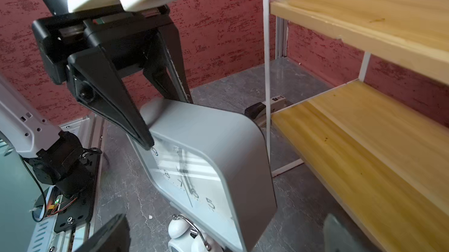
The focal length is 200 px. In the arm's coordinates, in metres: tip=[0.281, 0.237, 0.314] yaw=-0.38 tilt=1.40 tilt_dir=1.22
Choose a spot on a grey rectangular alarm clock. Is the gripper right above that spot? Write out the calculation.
Grey rectangular alarm clock: pixel (213, 159)
Spot straight below the gripper: below the image
Offset right in the image: about -0.006 m
Offset up in the image: about 0.030 m
Image right, in the arm's axes = (cos(yaw), sin(yaw)) = (cos(-0.38), sin(-0.38)) = (0.929, -0.371)
Image up, in the arm's axes = (-sin(yaw), cos(yaw)) = (0.371, 0.929)
Move = offset right * image right + offset up * image up = -0.006 * (0.929, -0.371) + 0.030 * (0.371, 0.929) = (0.006, 0.030) m
Target = tip + move = (0.281, 0.237) + (0.006, 0.030) = (0.287, 0.267) m
Distance to move = sqrt(0.006^2 + 0.030^2) = 0.031 m
Lined up (within 0.02 m)? 0.031 >= 0.02, so no
